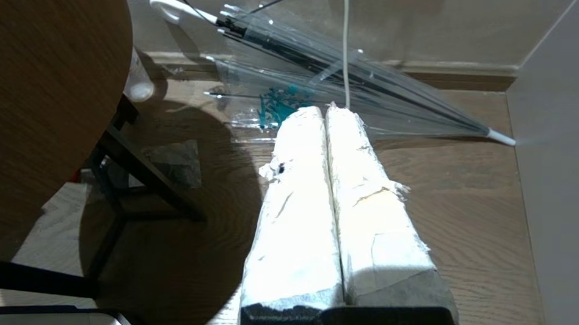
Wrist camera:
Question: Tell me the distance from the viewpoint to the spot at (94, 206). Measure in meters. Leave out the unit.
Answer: 0.746

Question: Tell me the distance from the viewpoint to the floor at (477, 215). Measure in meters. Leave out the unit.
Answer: 0.733

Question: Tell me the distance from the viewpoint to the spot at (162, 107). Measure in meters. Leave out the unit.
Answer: 0.813

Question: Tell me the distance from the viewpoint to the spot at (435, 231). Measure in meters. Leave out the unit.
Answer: 0.727

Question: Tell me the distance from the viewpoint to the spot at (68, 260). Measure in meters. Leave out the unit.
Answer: 0.719

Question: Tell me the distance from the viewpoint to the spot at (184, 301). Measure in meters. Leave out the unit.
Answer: 0.689

